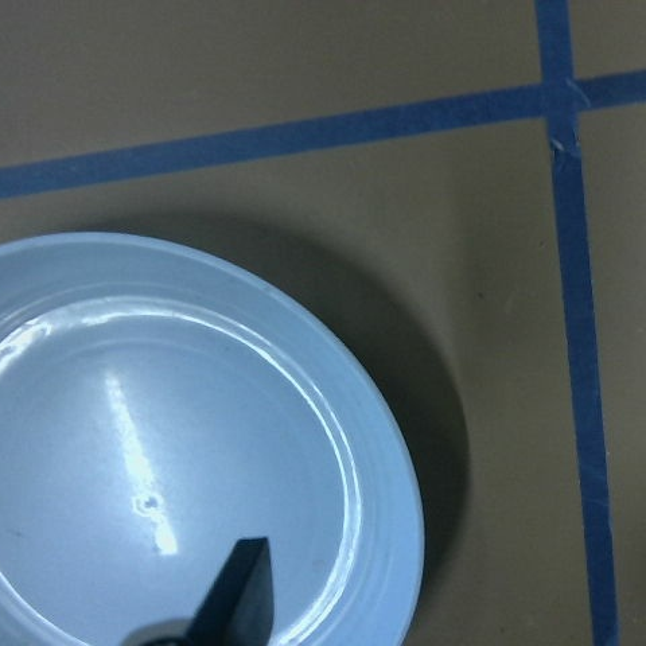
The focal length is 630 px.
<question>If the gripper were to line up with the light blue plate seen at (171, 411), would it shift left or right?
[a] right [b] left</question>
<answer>b</answer>
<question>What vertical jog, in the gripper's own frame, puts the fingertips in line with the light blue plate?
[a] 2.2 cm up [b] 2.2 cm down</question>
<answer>a</answer>
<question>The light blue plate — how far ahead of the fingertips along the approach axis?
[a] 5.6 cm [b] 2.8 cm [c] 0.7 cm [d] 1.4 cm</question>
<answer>a</answer>
